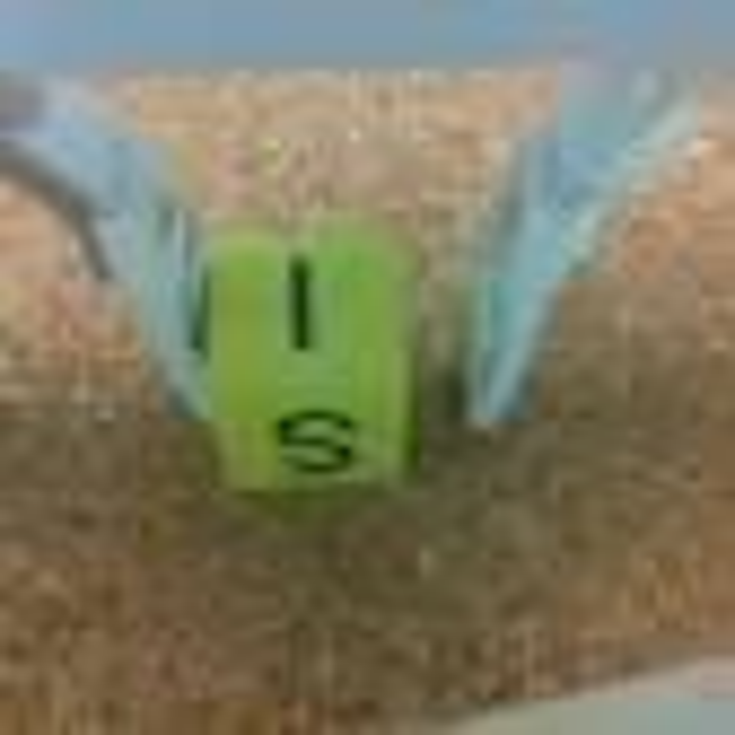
the spot at (310, 196) z-depth	22 cm
larger camera distance the spot at (389, 424) or the spot at (686, 293)	The spot at (686, 293)
depth of the yellow block located at (310, 363)	14 cm
lens-to-spot at (205, 686) distance	16 cm
the spot at (625, 669) camera distance	16 cm
Distance (the yellow block located at (310, 363), the spot at (310, 196))	9 cm
the spot at (310, 161) minus the spot at (319, 555) depth	5 cm
